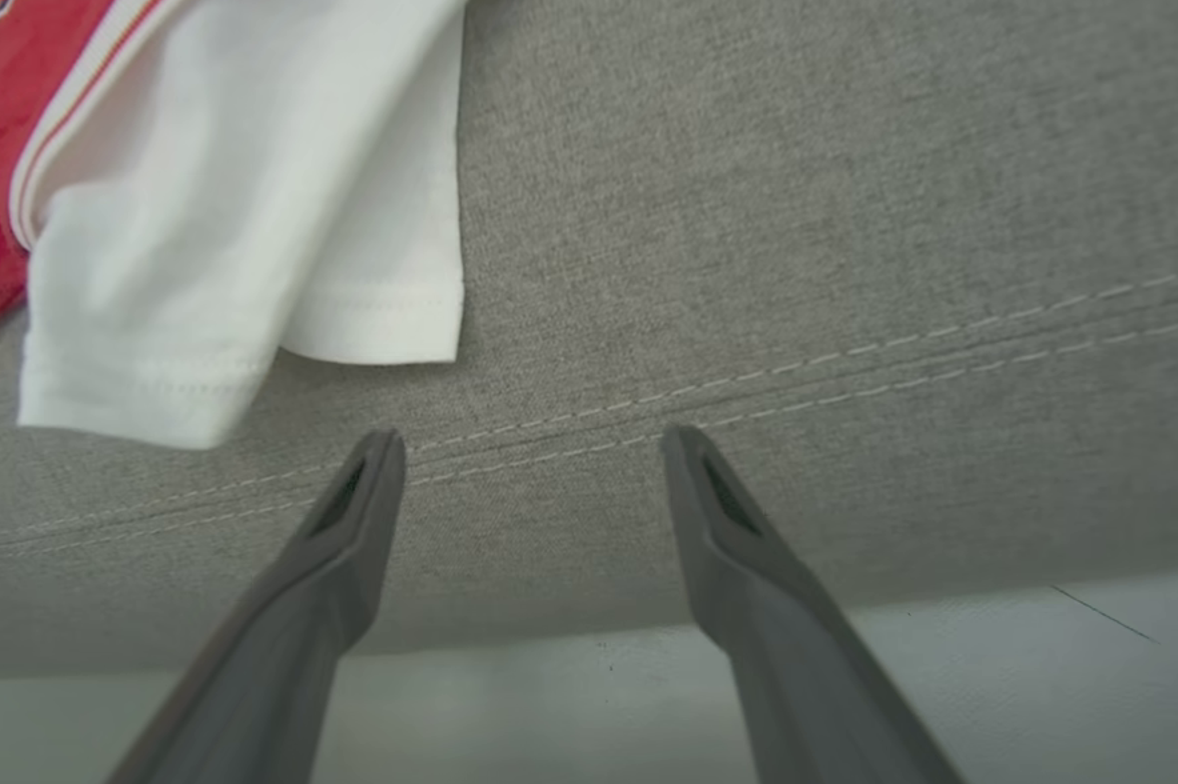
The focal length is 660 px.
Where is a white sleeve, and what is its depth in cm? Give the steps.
Position in the image: (250, 223)
Endpoints: (69, 136), (455, 203)
Apparent size = √((455 − 69)² + (203 − 136)²) = 392 px
Actual size ≈ 7.5 cm
Depth = focal length × actual size / apparent size = 660 × 7.5 / 392 = 12.6 cm
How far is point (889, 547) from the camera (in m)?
0.138
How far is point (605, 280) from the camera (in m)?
0.125
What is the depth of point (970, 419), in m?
0.117
